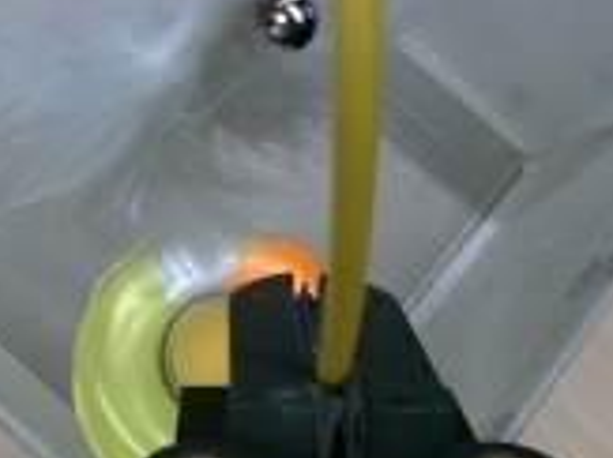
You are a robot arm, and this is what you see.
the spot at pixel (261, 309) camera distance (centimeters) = 12
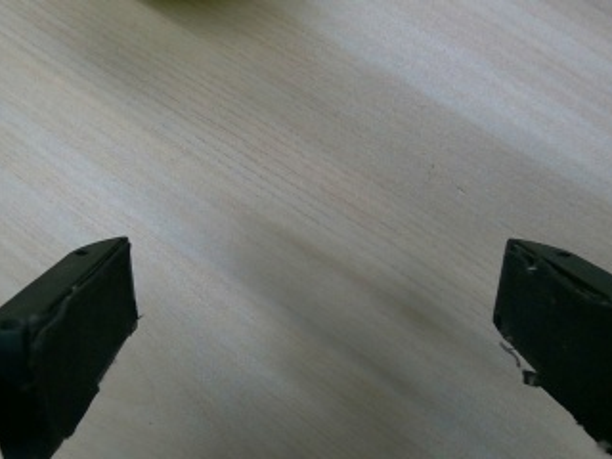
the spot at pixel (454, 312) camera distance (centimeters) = 12
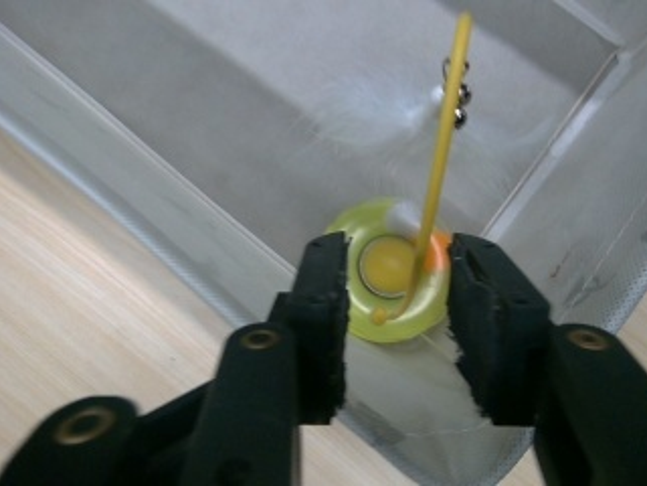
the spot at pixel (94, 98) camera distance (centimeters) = 34
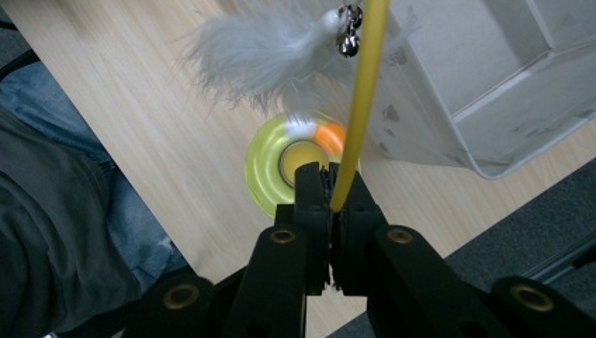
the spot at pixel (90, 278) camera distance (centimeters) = 42
